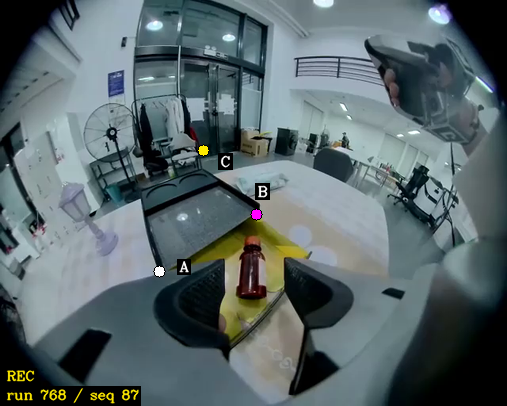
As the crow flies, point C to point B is 358.5 cm.
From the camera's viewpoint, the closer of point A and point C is point A.
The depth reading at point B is 27.9 cm.
